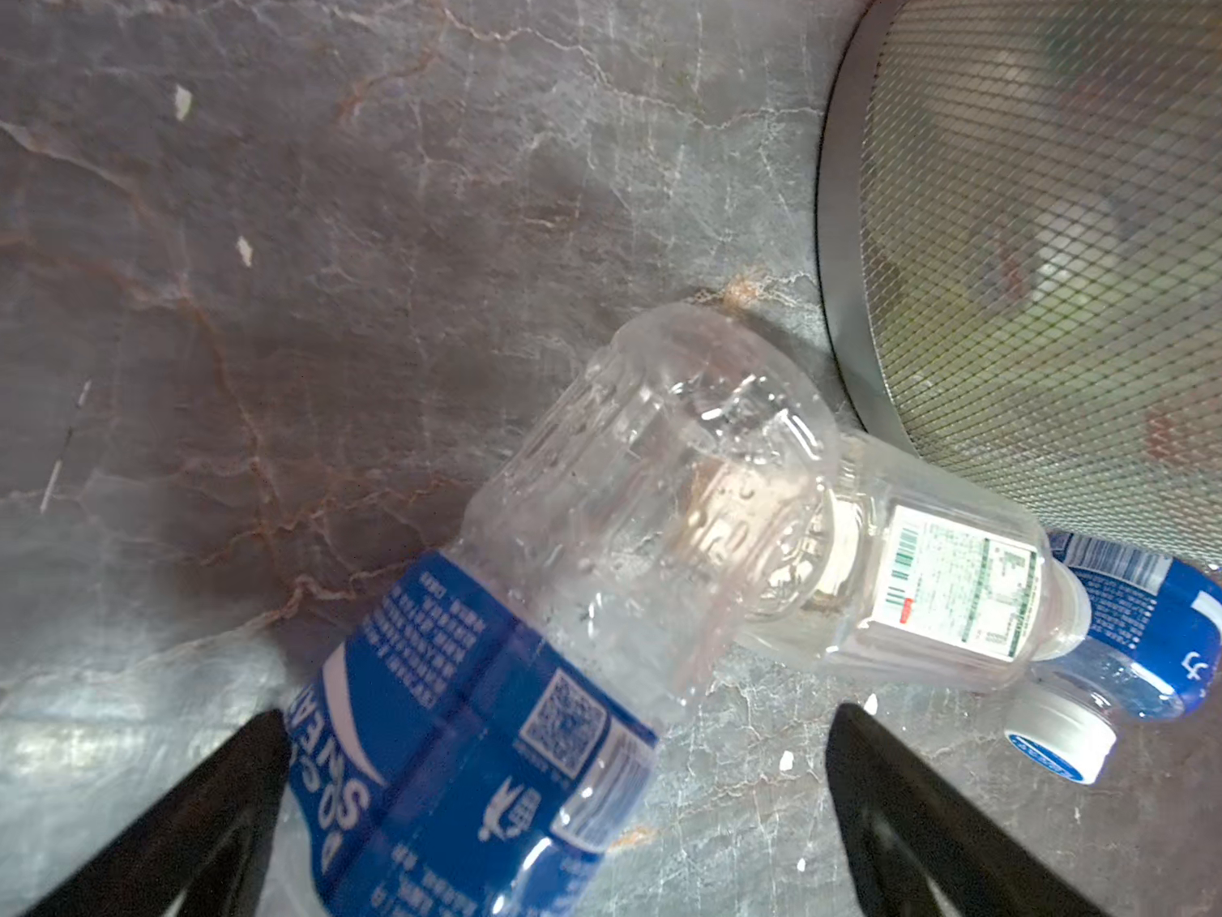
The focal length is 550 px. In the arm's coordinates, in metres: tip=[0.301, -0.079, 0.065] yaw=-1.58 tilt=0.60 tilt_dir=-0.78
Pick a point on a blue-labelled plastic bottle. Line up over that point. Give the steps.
Blue-labelled plastic bottle: at (1138, 671)
Where the gripper would land: (552, 743)
Offset right in the image ~ 0.254 m
Offset up in the image ~ -0.044 m, after correcting for the viewing angle (in raw pixels, the point is above the landing spot)
Image right, in the arm's axes = (cos(yaw), sin(yaw)) = (cos(-1.58), sin(-1.58)) = (-0.009, -1.000)
Image up, in the arm's axes = (-sin(yaw), cos(yaw)) = (1.000, -0.009)
Move = offset right * image right + offset up * image up = 0.254 * (-0.009, -1.000) + (-0.044) * (1.000, -0.009) = (-0.046, -0.254) m
Target = tip + move = (0.301, -0.079) + (-0.046, -0.254) = (0.255, -0.333) m
Distance to move = sqrt((-0.046)**2 + (-0.254)**2) = 0.258 m
Lined up to begin with (within 0.02 m)? 0.258 >= 0.02, so no
